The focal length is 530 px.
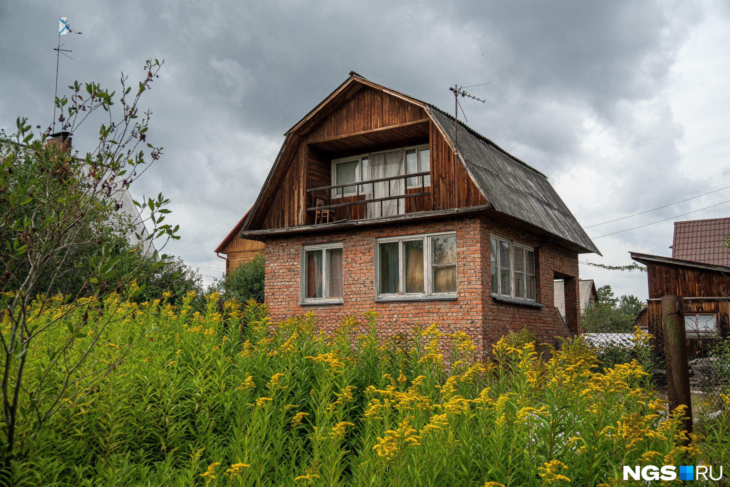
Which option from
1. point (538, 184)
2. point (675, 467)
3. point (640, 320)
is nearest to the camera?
point (675, 467)

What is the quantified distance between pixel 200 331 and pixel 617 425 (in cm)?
466

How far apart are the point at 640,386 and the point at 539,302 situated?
30.0 ft

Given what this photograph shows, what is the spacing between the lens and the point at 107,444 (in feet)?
13.8

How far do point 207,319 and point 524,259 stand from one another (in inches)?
396

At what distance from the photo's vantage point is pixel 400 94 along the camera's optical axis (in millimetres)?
13359

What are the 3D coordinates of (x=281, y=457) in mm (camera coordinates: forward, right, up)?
(4449, -702, -1792)

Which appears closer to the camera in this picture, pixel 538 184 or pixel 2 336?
pixel 2 336

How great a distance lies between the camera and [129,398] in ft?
16.1

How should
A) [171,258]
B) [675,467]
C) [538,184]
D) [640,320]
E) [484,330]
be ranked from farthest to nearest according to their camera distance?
[640,320] → [538,184] → [484,330] → [171,258] → [675,467]

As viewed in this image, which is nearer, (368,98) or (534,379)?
(534,379)

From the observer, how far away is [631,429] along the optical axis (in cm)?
352

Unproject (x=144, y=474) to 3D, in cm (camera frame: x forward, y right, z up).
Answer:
(396, -164, -172)

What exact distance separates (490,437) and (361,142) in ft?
38.7

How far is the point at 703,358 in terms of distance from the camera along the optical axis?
13.5 m

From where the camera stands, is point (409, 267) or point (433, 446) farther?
point (409, 267)

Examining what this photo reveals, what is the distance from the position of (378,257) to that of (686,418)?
31.0 ft

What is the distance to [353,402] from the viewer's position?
220 inches

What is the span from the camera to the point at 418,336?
643 centimetres

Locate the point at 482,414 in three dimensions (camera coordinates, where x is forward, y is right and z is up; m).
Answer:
(4.05, 0.89, -1.30)

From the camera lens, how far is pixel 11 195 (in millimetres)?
3457

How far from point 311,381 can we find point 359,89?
33.6 feet

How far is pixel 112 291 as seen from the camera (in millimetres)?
4098
